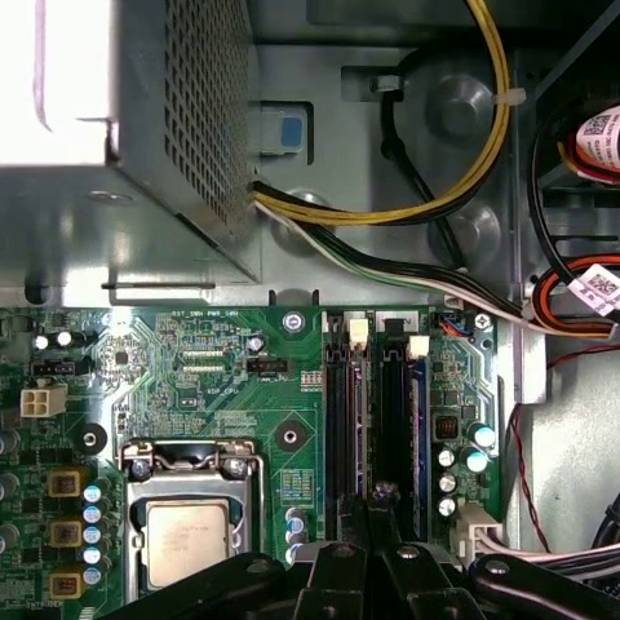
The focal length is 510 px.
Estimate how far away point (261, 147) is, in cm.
20.5
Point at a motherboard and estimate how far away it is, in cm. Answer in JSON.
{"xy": [113, 451], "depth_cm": 19.2}
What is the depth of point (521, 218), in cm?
20.8
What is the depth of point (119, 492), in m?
0.189
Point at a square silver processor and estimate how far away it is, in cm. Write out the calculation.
Pixel: (187, 530)
Opposite edges: (145, 545), (230, 538)
Size in pixels = sqrt((230 - 145)^2 + (545 - 538)^2) = 85 px
True size: about 3.1 cm
Depth = focal length * true size / size in pixels = 510 * 3.1 / 85 = 18.6 cm
